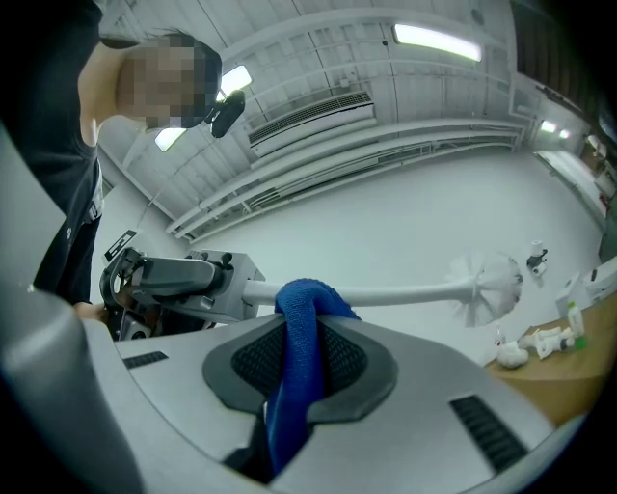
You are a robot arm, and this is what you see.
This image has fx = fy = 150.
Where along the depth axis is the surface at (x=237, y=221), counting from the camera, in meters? 1.87
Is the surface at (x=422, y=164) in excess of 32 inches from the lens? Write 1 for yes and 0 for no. 1
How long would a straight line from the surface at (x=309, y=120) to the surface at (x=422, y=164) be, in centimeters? 143
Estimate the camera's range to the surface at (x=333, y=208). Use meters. 1.46
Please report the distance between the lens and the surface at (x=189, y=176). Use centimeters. 161
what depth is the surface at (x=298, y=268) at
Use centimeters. 121
